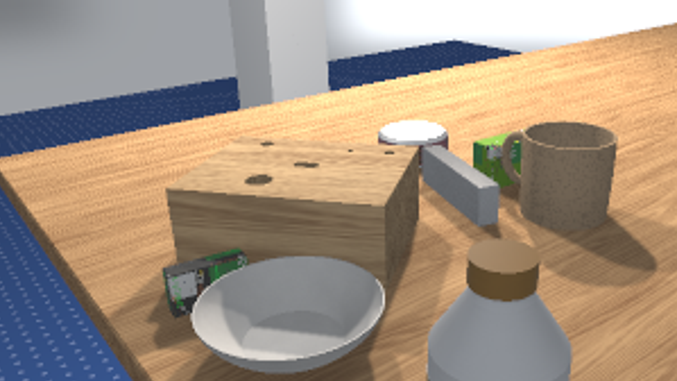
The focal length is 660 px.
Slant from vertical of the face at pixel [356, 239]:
0 deg
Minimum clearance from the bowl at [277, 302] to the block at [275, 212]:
0.6 inches
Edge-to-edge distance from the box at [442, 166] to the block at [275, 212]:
1.7 inches
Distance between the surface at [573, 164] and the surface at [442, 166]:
5.7 inches
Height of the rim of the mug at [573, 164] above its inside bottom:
3.1 inches
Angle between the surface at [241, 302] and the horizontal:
43 deg
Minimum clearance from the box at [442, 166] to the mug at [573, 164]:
1.1 inches
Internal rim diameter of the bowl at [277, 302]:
5.0 inches
